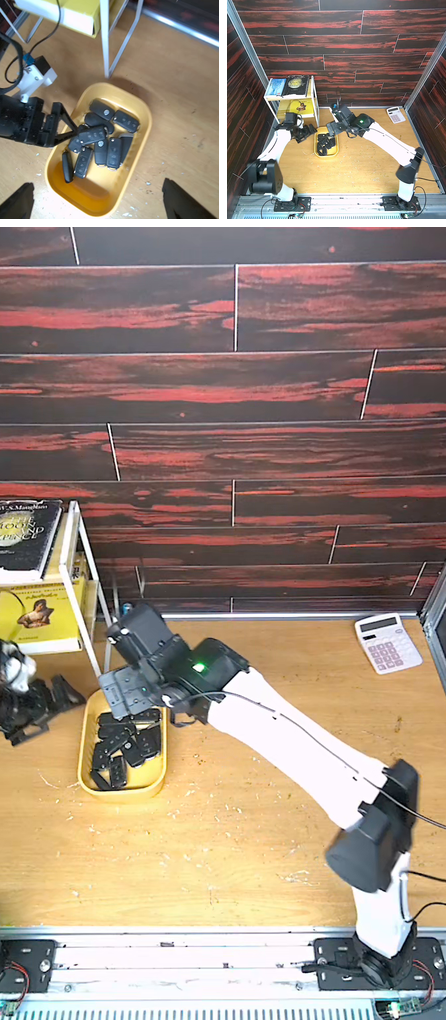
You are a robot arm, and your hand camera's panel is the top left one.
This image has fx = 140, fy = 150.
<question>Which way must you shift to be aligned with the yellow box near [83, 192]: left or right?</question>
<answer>left</answer>
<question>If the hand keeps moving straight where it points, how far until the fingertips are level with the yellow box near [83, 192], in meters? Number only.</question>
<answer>0.145</answer>
